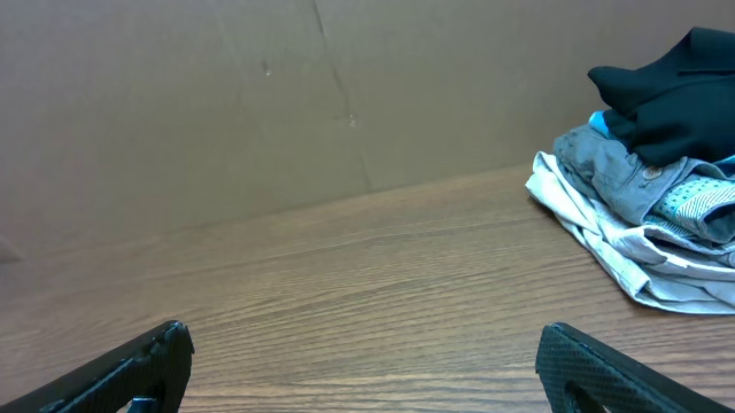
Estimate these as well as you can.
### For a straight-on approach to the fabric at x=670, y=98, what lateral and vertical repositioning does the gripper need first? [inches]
11.2 in to the right, then 0.7 in up

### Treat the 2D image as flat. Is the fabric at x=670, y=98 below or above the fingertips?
above

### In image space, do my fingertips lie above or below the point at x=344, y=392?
above

